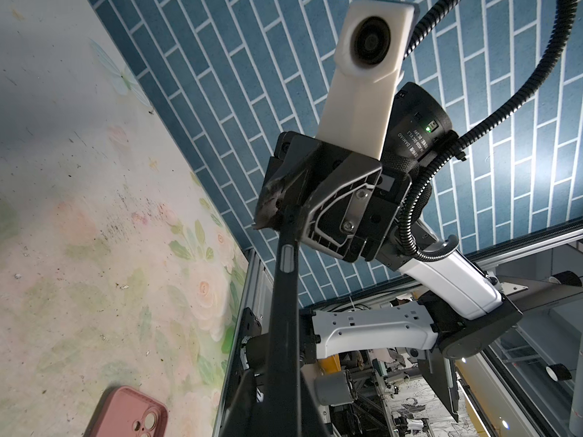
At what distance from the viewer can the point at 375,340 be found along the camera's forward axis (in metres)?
0.403

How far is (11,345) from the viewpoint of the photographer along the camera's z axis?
0.162 m

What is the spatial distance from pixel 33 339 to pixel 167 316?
15.0 centimetres

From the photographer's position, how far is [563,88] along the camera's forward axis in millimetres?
563

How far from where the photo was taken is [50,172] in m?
0.243

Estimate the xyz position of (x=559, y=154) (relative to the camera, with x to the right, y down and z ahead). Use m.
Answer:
(0.599, -0.132, 0.621)

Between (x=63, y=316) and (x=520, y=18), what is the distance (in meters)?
0.806

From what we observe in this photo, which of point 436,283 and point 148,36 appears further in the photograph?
point 148,36

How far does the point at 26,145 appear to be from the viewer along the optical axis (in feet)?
0.759

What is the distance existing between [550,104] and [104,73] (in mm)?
851

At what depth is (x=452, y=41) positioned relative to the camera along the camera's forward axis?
20.58 inches

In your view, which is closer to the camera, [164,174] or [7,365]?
[7,365]

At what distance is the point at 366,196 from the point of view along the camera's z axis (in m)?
0.151

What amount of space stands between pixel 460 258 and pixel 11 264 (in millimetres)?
452

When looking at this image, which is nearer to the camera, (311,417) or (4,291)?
(311,417)

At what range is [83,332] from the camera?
212 mm

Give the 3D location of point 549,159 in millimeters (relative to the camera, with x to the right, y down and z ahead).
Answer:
(584, -122, 626)

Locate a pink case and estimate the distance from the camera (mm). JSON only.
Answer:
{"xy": [128, 412], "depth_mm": 218}
